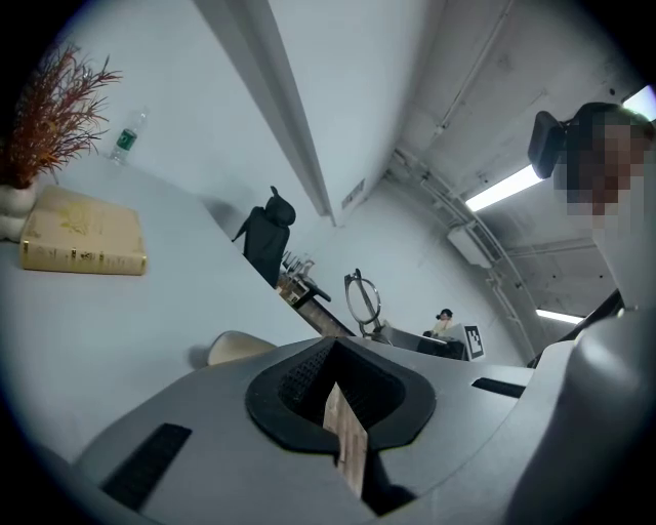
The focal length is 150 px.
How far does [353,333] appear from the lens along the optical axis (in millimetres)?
3002

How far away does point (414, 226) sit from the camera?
293.4 cm

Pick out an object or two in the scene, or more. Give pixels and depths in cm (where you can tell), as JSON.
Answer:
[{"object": "glasses", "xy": [362, 298]}, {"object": "case", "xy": [239, 350], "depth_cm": 21.1}]

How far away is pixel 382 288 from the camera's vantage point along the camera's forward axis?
9.772 ft

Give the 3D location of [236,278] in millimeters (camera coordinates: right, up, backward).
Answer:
(-308, -55, -450)

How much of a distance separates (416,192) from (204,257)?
3491mm

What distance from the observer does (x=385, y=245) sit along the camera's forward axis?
2.986 meters

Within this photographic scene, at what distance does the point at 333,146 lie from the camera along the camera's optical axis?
3.463 ft

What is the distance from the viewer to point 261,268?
92.7 cm

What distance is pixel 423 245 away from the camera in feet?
9.554

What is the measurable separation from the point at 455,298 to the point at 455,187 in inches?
90.20

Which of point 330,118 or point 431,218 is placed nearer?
point 330,118

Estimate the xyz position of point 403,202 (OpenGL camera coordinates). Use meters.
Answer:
(1.482, 1.230, -2.959)

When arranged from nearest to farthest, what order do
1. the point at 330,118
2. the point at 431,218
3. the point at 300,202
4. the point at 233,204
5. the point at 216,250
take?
the point at 216,250
the point at 330,118
the point at 233,204
the point at 300,202
the point at 431,218

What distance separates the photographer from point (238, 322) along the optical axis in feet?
1.037

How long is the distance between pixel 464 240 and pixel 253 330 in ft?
11.146

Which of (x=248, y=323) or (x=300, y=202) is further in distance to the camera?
(x=300, y=202)

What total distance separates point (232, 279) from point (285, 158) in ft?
3.232
